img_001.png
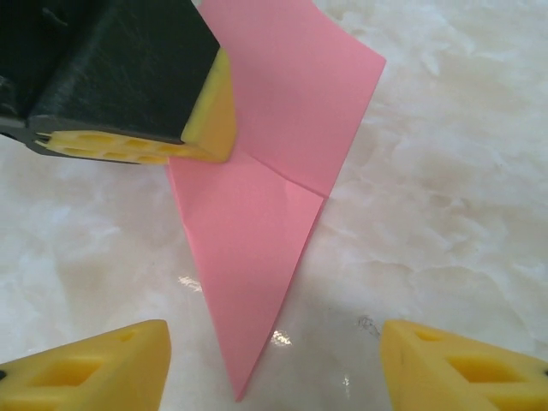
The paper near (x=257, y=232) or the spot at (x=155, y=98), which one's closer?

The spot at (x=155, y=98).

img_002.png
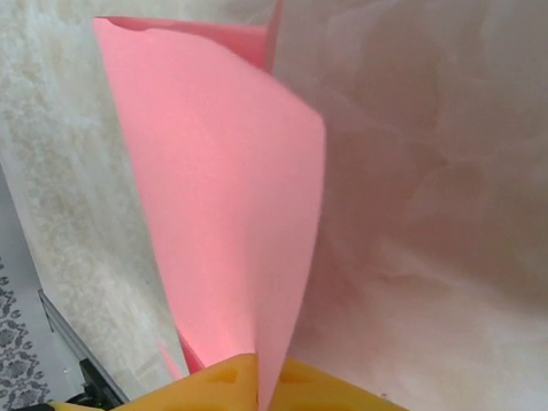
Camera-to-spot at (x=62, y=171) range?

13.4 inches.

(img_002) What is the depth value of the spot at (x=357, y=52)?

4.1 inches.

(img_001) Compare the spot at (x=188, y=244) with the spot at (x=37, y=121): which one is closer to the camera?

The spot at (x=37, y=121).

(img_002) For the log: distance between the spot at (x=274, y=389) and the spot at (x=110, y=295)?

12.1 inches.

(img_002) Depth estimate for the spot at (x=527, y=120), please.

3.2 inches.

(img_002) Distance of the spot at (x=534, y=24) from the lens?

3.0 inches.

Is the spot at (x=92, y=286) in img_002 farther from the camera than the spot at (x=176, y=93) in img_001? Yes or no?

Yes.

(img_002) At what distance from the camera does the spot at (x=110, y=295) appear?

13.7 inches.

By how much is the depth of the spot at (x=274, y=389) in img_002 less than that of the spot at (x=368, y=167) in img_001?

3.8 inches.

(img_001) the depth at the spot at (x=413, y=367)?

2.9 inches.

